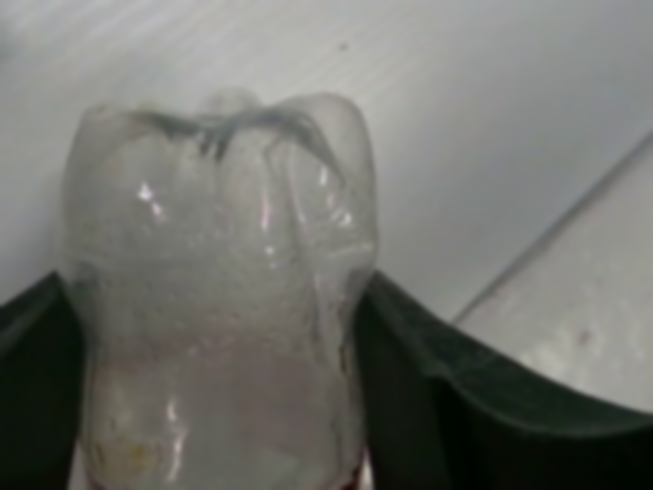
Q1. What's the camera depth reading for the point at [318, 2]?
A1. Maybe 17.9 cm.

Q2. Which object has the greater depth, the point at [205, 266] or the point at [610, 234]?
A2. The point at [610, 234], it's more distant.

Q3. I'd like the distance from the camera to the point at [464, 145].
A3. Maybe 21.2 cm.

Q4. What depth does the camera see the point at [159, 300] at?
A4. 11.4 cm or so.

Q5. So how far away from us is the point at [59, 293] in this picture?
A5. The camera is 12.1 cm from the point at [59, 293].

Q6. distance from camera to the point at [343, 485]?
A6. That's 12.2 cm.

